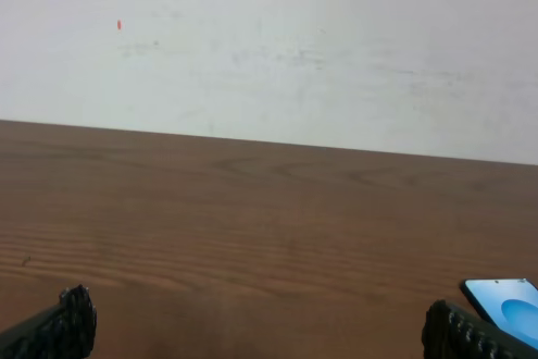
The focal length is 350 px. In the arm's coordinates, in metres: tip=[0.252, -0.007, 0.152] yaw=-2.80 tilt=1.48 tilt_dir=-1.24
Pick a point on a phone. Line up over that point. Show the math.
Phone: at (509, 302)
Going straight down, the gripper lands: below the picture
Offset right in the picture ≈ 0.249 m
Offset up in the picture ≈ 0.164 m
Picture right, in the arm's axes = (cos(yaw), sin(yaw)) = (cos(-2.80), sin(-2.80)) = (-0.942, -0.335)
Picture up, in the arm's axes = (-sin(yaw), cos(yaw)) = (0.335, -0.942)
Move = offset right × picture right + offset up × picture up = 0.249 × (-0.942, -0.335) + 0.164 × (0.335, -0.942) = (-0.180, -0.238) m
New position = tip + move = (0.252, -0.007) + (-0.180, -0.238) = (0.072, -0.245) m
Distance to move = √((-0.180)² + (-0.238)²) = 0.298 m
Lined up before the move (within 0.02 m)? 0.298 ≥ 0.02, so no
